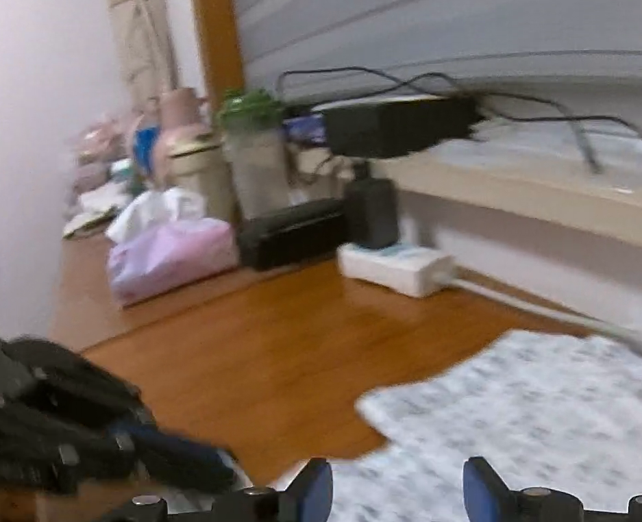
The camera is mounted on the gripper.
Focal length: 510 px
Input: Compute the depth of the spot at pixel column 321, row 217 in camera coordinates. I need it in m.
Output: Approximately 0.584 m.
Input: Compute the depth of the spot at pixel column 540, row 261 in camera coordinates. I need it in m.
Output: Approximately 0.399 m.
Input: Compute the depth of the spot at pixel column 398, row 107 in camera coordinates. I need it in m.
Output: Approximately 0.503 m.
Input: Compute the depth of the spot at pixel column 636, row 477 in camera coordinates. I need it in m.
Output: Approximately 0.191 m.
